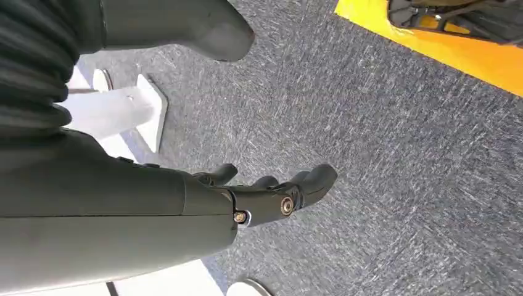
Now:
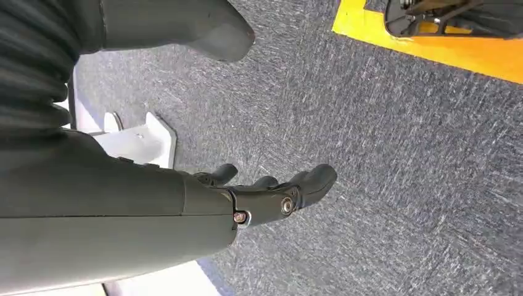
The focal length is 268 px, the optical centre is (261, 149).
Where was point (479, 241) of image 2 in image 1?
[443, 232]
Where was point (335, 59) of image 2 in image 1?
[334, 42]
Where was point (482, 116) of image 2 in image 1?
[465, 117]
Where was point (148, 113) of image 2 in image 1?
[140, 75]
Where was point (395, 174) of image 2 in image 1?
[377, 163]
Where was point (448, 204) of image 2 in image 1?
[421, 196]
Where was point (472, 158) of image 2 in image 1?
[449, 156]
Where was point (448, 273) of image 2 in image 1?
[411, 258]
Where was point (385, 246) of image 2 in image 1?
[358, 228]
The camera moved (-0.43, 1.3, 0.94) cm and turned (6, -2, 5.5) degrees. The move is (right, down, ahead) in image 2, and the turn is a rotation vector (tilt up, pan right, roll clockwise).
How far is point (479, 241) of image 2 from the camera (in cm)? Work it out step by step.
Same point in image 1: (443, 232)
Lens distortion: small
Without the rotation = (443, 232) rotated by (-6, 2, -5.5) degrees = (473, 247)
Parallax in x = 473 − 479 = -6 px, too small to triangulate
Depth by eye ≈ 48.0 cm
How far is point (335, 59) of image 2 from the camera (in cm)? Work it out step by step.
Same point in image 1: (334, 42)
Lens distortion: small
Without the rotation = (334, 42) rotated by (-6, 2, -5.5) degrees = (332, 66)
Parallax in y = 66 − 59 = 7 px, too small to triangulate
Depth by eye ≈ 62.1 cm
